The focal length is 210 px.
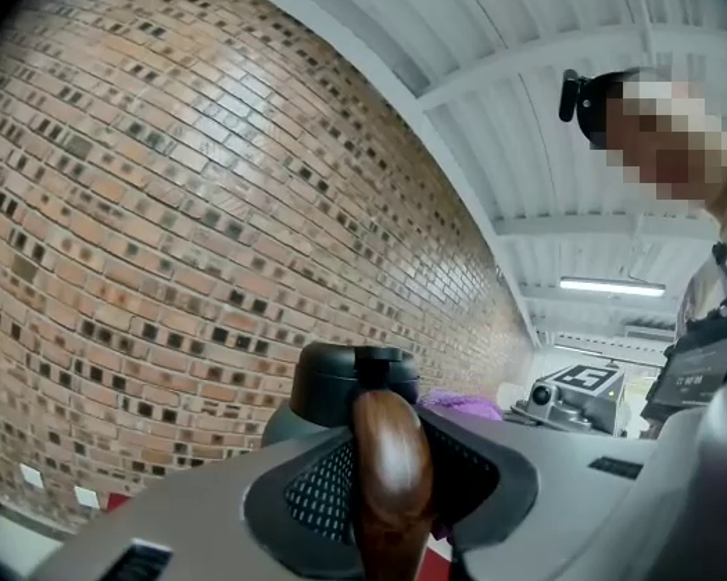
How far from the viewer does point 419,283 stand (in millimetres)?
1142

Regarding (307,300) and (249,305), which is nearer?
(249,305)

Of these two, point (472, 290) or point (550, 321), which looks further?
point (550, 321)

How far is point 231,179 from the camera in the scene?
0.561 m

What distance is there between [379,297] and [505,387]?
133.7 cm

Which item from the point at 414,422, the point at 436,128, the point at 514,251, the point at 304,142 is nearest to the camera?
the point at 414,422

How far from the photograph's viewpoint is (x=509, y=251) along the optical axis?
2.455 meters

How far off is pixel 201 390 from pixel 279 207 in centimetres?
64.0

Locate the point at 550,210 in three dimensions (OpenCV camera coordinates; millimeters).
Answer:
(1799, -823, 1527)

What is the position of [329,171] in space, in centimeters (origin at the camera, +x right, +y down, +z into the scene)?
(-13.8, -46.7, 76.3)

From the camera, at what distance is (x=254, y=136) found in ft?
1.903

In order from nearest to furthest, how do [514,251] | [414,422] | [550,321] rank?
[414,422] < [514,251] < [550,321]

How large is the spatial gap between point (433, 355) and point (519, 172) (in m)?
1.690

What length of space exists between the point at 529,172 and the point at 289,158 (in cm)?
184.6

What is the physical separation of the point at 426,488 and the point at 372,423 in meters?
0.038

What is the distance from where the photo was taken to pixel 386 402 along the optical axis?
0.087m

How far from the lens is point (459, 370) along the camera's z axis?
1586mm

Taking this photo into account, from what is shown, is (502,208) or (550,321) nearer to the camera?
(502,208)

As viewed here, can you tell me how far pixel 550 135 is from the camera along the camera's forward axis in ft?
3.088

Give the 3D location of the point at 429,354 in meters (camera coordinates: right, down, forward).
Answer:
(0.420, 0.411, 1.260)

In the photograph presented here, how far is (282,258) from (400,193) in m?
0.676

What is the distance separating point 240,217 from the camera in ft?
1.946

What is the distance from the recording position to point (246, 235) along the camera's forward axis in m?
0.610
